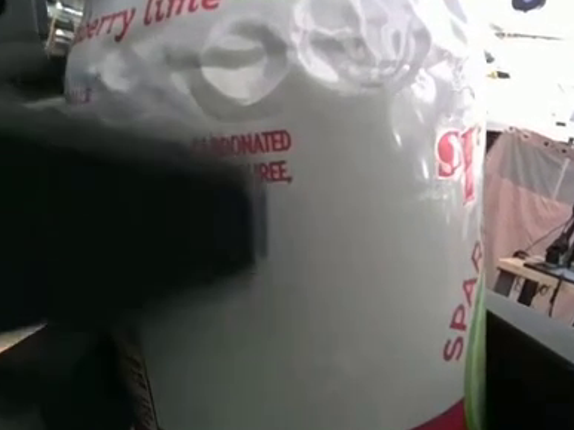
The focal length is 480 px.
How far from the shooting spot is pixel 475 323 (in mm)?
76

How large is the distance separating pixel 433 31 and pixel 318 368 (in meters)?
0.05

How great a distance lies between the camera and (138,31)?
63 millimetres

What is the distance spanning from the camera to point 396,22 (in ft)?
0.20

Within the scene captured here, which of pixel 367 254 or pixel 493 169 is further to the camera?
pixel 493 169

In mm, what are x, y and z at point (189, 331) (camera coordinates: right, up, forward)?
(-13, -16, 66)

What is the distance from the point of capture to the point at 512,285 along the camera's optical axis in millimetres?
2757

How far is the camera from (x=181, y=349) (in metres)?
0.07

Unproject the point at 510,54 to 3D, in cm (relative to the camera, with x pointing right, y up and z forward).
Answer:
(194.9, 140.4, 431.6)

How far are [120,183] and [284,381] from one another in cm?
3.5

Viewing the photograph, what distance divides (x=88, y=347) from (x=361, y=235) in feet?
0.14

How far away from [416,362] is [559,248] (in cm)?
333.7

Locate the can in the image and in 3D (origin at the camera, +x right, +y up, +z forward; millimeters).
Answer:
(304, 220), at (2, -1, 61)

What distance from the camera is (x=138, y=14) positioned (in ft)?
0.21

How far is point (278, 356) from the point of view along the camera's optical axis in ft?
0.21

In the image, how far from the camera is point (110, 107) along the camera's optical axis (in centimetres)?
6.3

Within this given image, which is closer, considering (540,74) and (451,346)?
(451,346)
